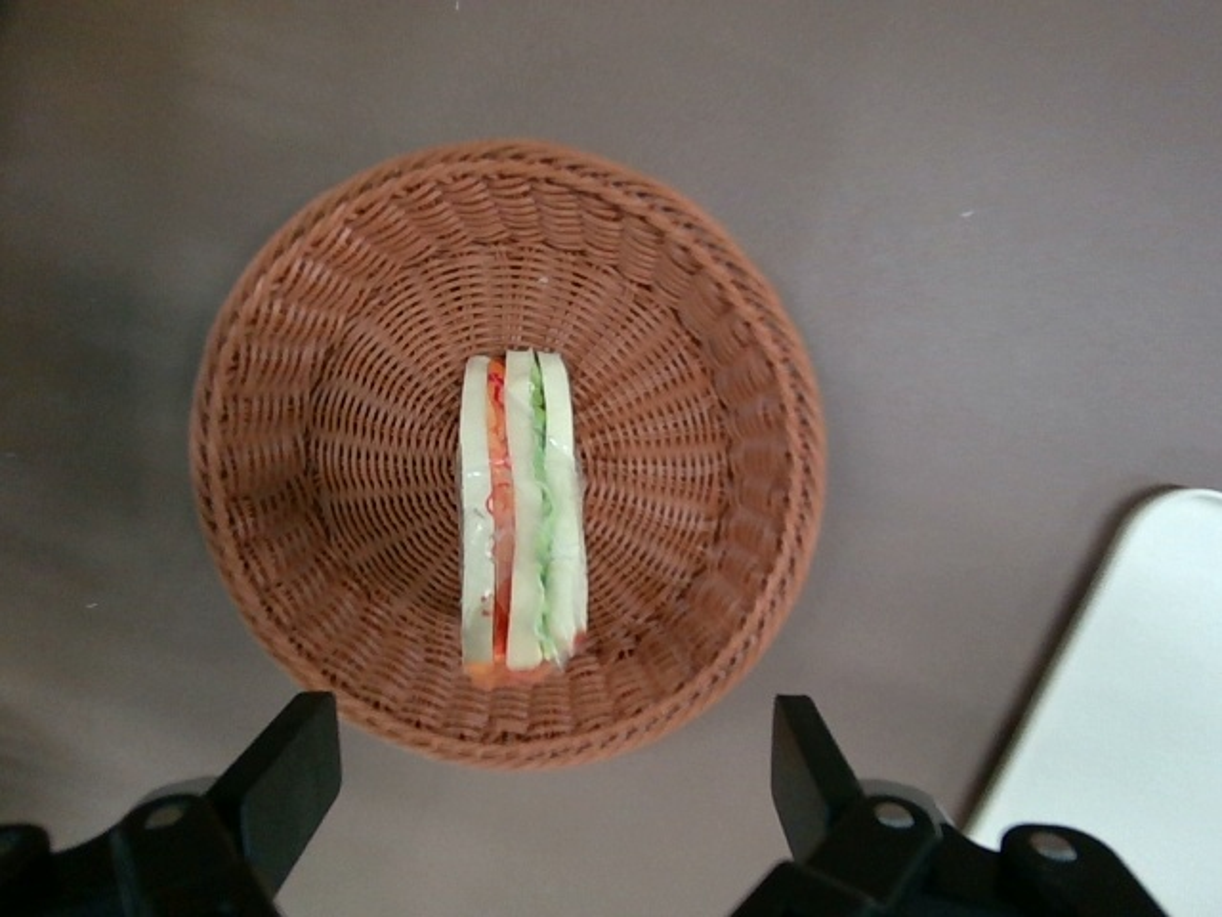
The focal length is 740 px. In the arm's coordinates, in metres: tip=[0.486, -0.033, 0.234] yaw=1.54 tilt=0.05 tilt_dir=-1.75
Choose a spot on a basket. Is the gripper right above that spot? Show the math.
Basket: at (325, 287)
Where the gripper would land: (609, 503)
Gap right in the image ~ -0.131 m
Gap up in the image ~ 0.108 m
Image right, in the arm's axes = (cos(yaw), sin(yaw)) = (cos(1.54), sin(1.54)) = (0.031, 1.000)
Image up, in the arm's axes = (-sin(yaw), cos(yaw)) = (-1.000, 0.031)
Move = gap right * image right + gap up * image up = -0.131 * (0.031, 1.000) + 0.108 * (-1.000, 0.031) = (-0.112, -0.128) m
Target = tip + move = (0.486, -0.033) + (-0.112, -0.128) = (0.374, -0.161) m
Distance to move = sqrt((-0.112)**2 + (-0.128)**2) = 0.170 m
Lined up (within 0.02 m)? 0.170 >= 0.02, so no
